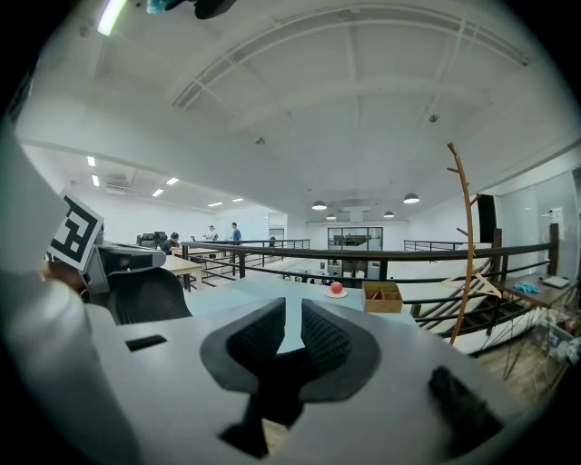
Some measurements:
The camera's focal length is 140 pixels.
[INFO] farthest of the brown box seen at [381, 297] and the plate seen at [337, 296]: the plate
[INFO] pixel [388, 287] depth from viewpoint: 67 cm
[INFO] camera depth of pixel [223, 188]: 303 cm
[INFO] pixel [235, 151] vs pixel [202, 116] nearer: pixel [202, 116]
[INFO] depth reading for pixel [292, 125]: 282 cm
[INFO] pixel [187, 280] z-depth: 213 cm
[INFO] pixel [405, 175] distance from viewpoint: 418 cm
